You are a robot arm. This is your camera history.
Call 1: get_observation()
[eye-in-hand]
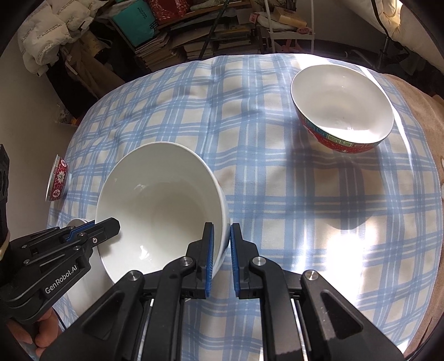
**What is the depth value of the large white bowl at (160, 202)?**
From the viewpoint of this photo, the large white bowl at (160, 202) is 17 cm away.

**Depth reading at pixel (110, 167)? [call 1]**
Pixel (110, 167) has a depth from the camera of 23 cm.

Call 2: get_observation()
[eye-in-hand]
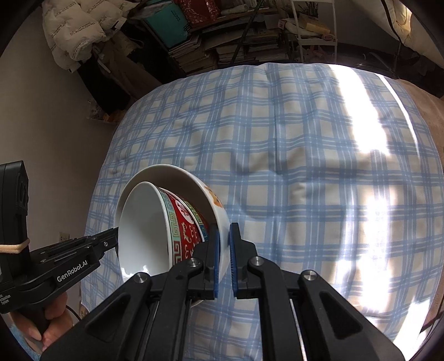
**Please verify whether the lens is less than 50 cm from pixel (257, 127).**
yes

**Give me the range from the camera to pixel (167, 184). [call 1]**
The z-distance from the camera to pixel (167, 184) is 16 cm.

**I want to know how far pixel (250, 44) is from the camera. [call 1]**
Pixel (250, 44) lies at roughly 68 cm from the camera.

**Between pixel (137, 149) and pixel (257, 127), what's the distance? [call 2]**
Measured point to point, pixel (137, 149) and pixel (257, 127) are 28 cm apart.

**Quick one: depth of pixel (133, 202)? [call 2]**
From the lens, pixel (133, 202) is about 15 cm away.

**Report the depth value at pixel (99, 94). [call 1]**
The camera sees pixel (99, 94) at a depth of 76 cm.

